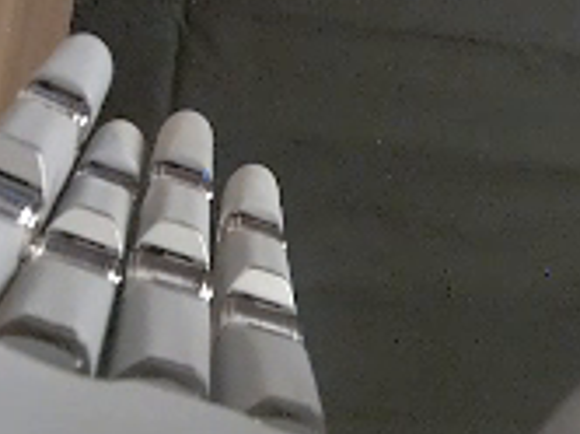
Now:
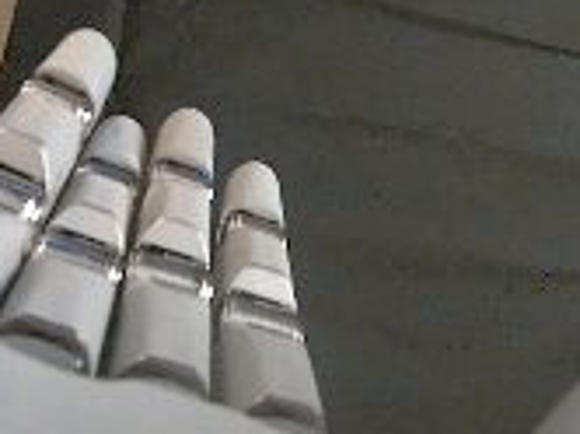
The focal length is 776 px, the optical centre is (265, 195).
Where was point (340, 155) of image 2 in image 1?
[405, 67]
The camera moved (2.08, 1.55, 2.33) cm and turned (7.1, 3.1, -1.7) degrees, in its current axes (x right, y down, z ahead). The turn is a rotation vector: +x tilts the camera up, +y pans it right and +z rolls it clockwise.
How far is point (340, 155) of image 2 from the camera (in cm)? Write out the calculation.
Same point in image 1: (405, 67)
Lens distortion: small, but non-square pixels can throw off triangulation
Depth ≈ 61.5 cm
